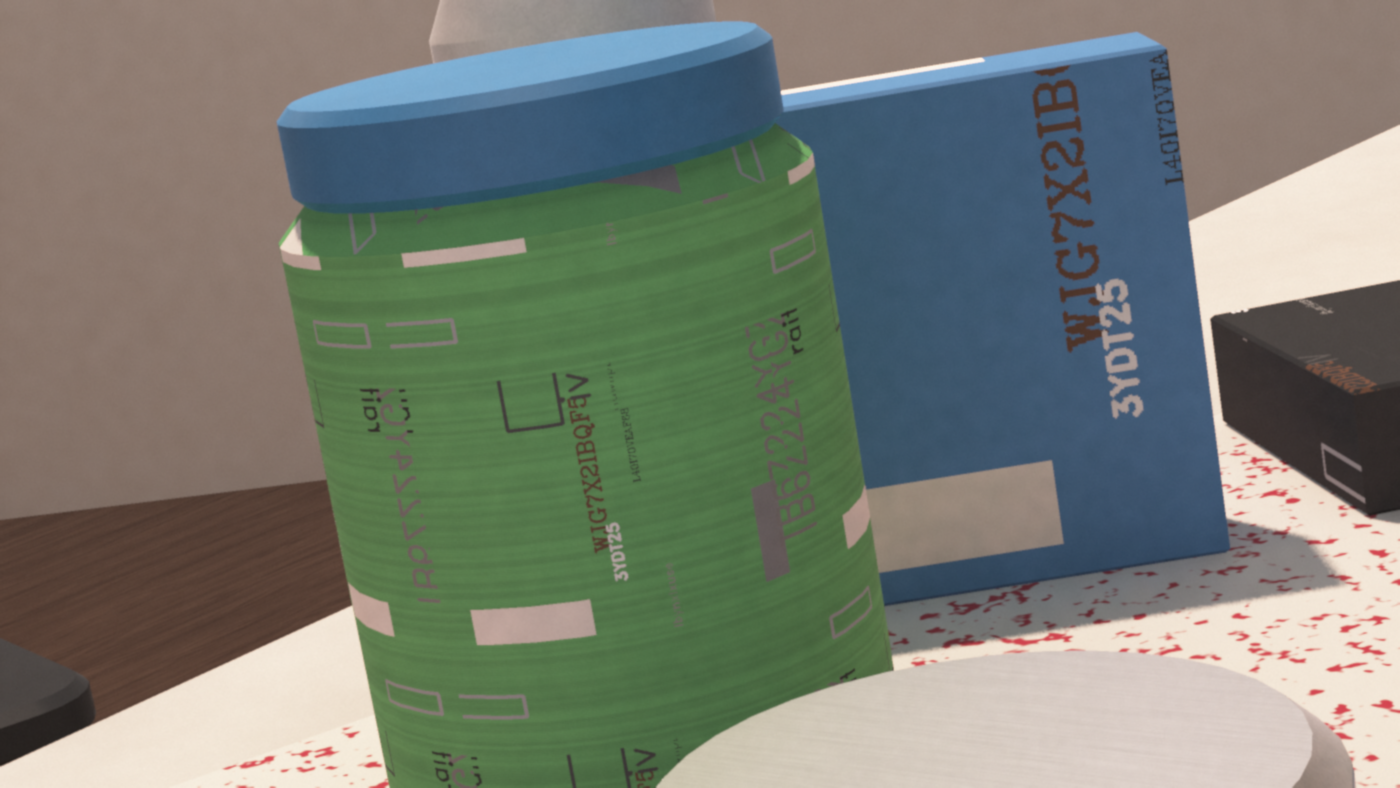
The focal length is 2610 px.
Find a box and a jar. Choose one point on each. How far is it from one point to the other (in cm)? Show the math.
Box: pixel (1018, 315), depth: about 46.9 cm
Jar: pixel (579, 404), depth: about 36.3 cm
Difference across the image: about 7.6 cm
Depth difference = 46.9 - 36.3 = 10.6 cm
Distance = sqrt(difference across the image^2 + depth difference^2) = sqrt(7.6^2 + 10.6^2) = 13.0 cm
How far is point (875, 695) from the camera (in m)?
0.33
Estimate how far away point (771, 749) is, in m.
0.32
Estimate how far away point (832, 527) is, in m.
0.39
